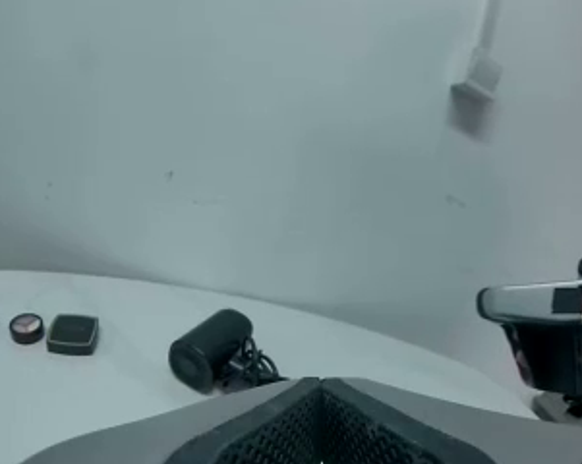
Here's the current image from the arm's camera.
dist the dryer at 209,348 to the spot at pixel 250,86 ... 43.2 cm
dist the spot at pixel 341,31 to the spot at pixel 124,159 ... 46.3 cm
dist the spot at pixel 308,68 to the spot at pixel 523,335 ... 51.2 cm
dist the spot at pixel 366,358 to the spot at pixel 283,348 ... 16.0 cm
camera distance the spot at pixel 250,86 minus the dryer at 209,348 ... 14.5 cm
the spot at pixel 283,348 z-depth ... 48.4 cm
camera depth of the spot at pixel 366,358 ... 50.8 cm
